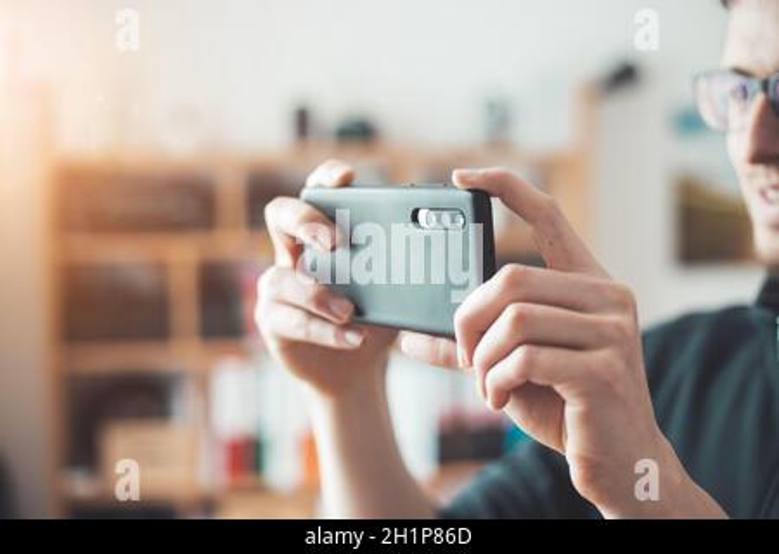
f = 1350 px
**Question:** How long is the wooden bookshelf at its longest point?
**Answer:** ~1.55 metres

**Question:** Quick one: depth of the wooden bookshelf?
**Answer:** ~3.66 metres

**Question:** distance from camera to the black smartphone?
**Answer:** ~1.08 metres

